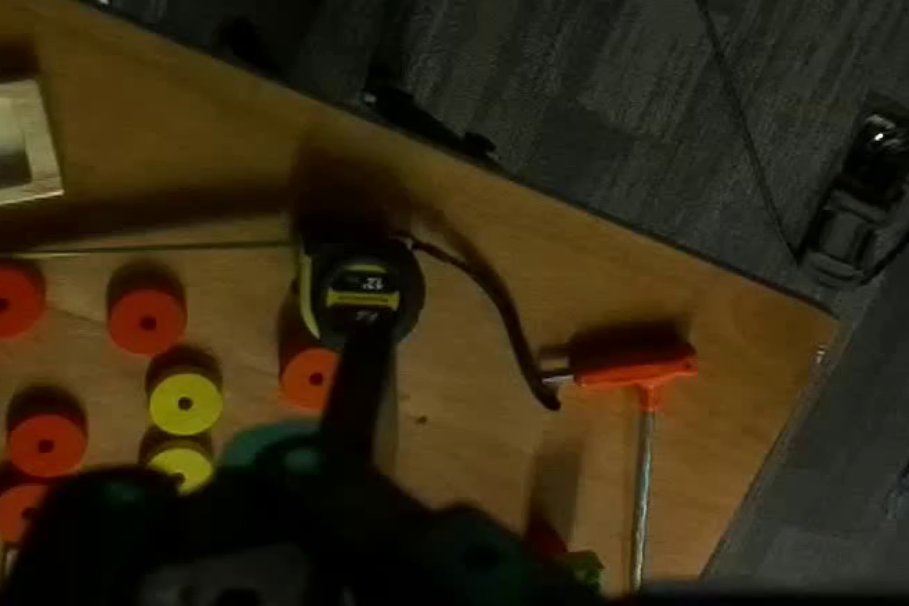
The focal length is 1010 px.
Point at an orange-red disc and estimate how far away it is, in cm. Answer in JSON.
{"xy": [0, 291], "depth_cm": 46.7}
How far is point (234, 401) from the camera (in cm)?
52.7
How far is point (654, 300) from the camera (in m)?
0.579
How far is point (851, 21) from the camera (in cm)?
158.8
